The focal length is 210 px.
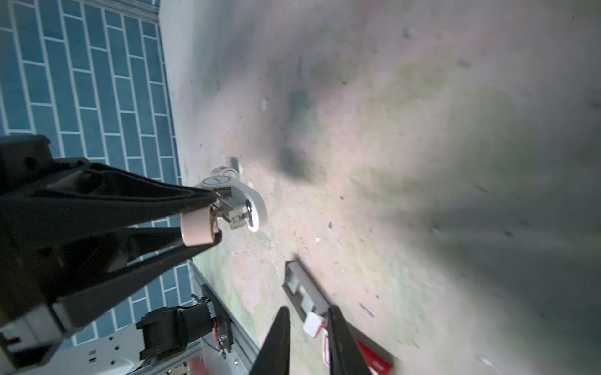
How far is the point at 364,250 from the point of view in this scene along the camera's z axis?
13.9 centimetres

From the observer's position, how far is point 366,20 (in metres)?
0.118

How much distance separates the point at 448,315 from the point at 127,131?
2.705ft

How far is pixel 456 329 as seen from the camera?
101 mm

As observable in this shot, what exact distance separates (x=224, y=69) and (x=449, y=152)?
294 millimetres

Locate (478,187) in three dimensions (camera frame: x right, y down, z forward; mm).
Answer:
(72, -4, 88)

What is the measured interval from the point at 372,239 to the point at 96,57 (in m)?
0.853

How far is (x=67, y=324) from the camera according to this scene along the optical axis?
0.085m

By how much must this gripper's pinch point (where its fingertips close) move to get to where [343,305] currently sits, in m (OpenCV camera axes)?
(0.029, 0.027, 0.066)

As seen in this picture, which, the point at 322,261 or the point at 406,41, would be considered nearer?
the point at 406,41

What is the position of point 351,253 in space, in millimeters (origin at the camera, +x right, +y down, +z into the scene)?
(32, 38, 148)

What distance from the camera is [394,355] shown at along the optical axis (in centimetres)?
13.0

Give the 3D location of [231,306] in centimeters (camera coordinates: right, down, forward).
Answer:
(-14.1, 19.5, 39.9)

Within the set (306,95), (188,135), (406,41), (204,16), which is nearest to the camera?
(406,41)

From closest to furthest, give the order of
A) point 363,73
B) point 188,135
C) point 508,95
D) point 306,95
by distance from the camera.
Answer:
point 508,95
point 363,73
point 306,95
point 188,135

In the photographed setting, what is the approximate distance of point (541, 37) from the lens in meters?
0.071

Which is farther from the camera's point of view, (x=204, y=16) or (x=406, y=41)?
(x=204, y=16)

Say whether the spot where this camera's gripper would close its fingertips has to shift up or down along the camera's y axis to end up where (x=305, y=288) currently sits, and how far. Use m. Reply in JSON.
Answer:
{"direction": "down", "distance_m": 0.023}

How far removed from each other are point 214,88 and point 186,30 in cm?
18.9

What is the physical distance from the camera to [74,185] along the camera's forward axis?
102 millimetres

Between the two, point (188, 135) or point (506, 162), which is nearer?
point (506, 162)

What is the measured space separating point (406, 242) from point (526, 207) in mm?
50

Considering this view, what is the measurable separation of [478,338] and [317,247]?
0.107 metres

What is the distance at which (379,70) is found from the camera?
11.5 centimetres

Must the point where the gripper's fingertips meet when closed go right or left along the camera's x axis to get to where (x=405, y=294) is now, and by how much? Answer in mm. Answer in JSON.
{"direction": "right", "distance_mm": 57}

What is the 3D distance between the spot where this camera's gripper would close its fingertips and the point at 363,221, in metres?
0.067

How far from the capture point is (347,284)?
154 millimetres
